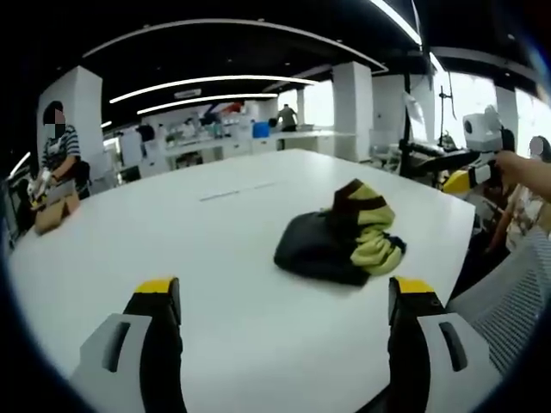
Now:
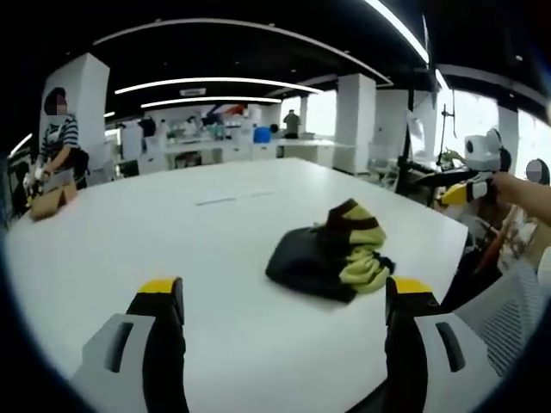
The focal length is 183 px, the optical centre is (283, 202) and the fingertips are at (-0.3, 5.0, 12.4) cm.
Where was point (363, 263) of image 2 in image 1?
[374, 244]
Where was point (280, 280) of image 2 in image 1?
[289, 267]
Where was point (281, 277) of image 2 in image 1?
[290, 264]
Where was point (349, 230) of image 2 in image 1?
[357, 210]
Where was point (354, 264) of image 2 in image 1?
[364, 245]
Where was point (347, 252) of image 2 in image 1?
[357, 233]
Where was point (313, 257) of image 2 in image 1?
[323, 241]
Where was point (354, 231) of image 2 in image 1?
[362, 211]
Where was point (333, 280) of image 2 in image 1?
[345, 262]
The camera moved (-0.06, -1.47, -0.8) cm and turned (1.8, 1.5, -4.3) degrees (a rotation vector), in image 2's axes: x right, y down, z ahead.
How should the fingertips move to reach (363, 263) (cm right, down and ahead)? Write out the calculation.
Match in image 1: (374, 244)
Lens distortion: too large to triangulate
Estimated depth ≈ 24.5 cm
Right of the camera ≈ 12.1 cm
Down from the camera ≈ 9.2 cm
From the fingertips = (right, down, depth) - fingertips = (12.1, 9.2, 24.5) - (-0.3, 5.0, 12.4) = (12.4, 4.2, 12.1) cm
Between the fingers? no
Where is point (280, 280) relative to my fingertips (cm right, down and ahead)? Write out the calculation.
Match in image 1: (289, 267)
Lens distortion: small
With the camera's turn undone = (289, 267) rotated by (-1.8, -1.5, 4.3) degrees = (279, 274)
Shift in y = 274 - 280 = -6 px, too small to triangulate
Estimated depth ≈ 25.3 cm
Right of the camera ≈ -0.4 cm
Down from the camera ≈ 11.4 cm
From the fingertips = (right, down, depth) - fingertips = (-0.4, 11.4, 25.3) - (-0.3, 5.0, 12.4) = (-0.1, 6.4, 12.9) cm
Between the fingers? no
